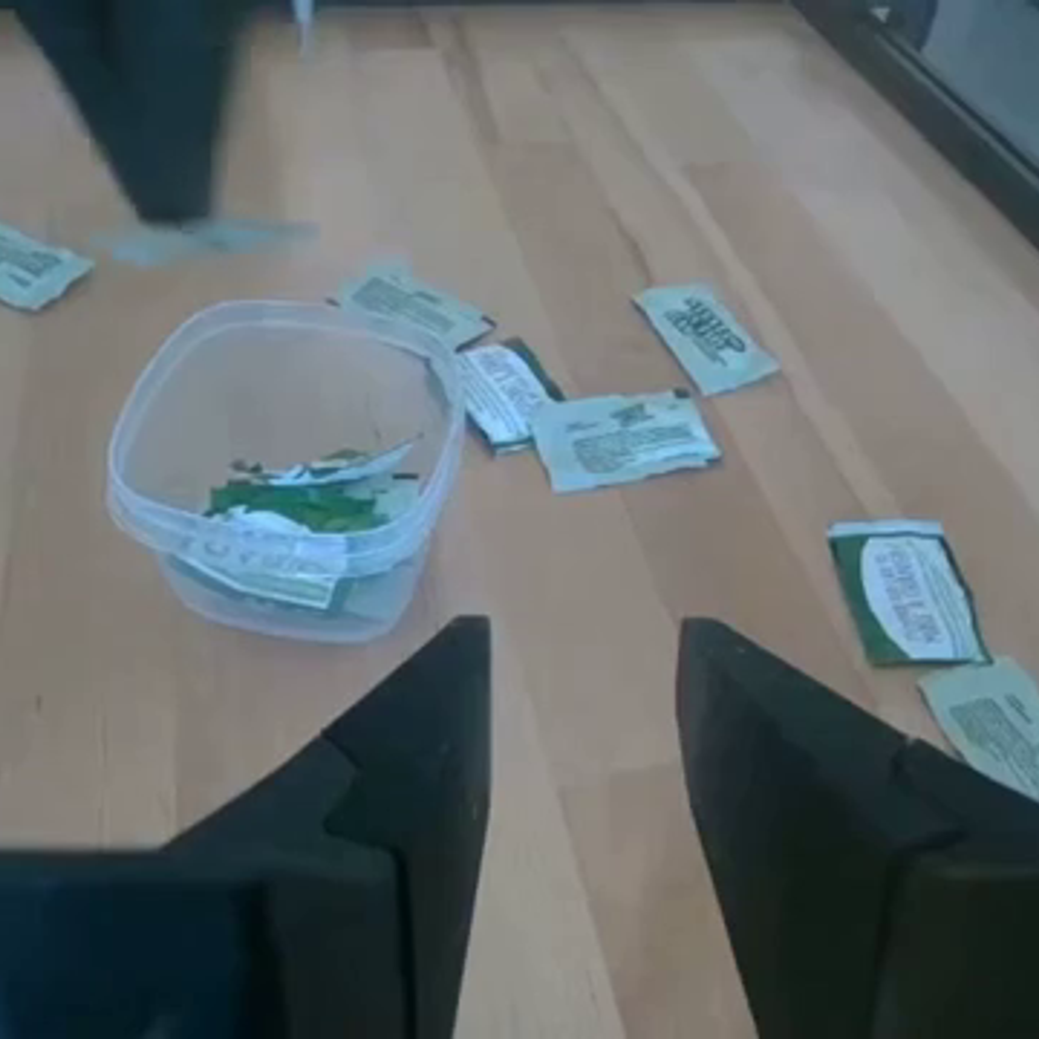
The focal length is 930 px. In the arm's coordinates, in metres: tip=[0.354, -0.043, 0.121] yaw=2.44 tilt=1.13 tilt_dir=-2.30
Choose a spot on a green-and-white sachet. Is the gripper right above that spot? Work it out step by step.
Green-and-white sachet: pixel (899, 575)
Going straight down, the gripper lands at: (512, 1015)
Error right in the image ≈ 0.121 m
Error up in the image ≈ 0.125 m
Image right, in the arm's axes = (cos(yaw), sin(yaw)) = (cos(2.44), sin(2.44)) = (-0.764, 0.645)
Image up, in the arm's axes = (-sin(yaw), cos(yaw)) = (-0.645, -0.764)
Move = error right × image right + error up × image up = 0.121 × (-0.764, 0.645) + 0.125 × (-0.645, -0.764) = (-0.173, -0.017) m
New position = tip + move = (0.354, -0.043) + (-0.173, -0.017) = (0.181, -0.060) m
Length of the move = √((-0.173)² + (-0.017)²) = 0.174 m
Lined up (within 0.02 m)? 0.174 ≥ 0.02, so no
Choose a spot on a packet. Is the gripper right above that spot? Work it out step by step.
Packet: pixel (610, 437)
Going straight down, the gripper lands at: (512, 1015)
Error right in the image ≈ 0.033 m
Error up in the image ≈ 0.177 m
Image right, in the arm's axes = (cos(yaw), sin(yaw)) = (cos(2.44), sin(2.44)) = (-0.764, 0.645)
Image up, in the arm's axes = (-sin(yaw), cos(yaw)) = (-0.645, -0.764)
Move = error right × image right + error up × image up = 0.033 × (-0.764, 0.645) + 0.177 × (-0.645, -0.764) = (-0.139, -0.114) m
New position = tip + move = (0.354, -0.043) + (-0.139, -0.114) = (0.215, -0.157) m
Length of the move = √((-0.139)² + (-0.114)²) = 0.180 m
Lined up (within 0.02 m)? 0.180 ≥ 0.02, so no
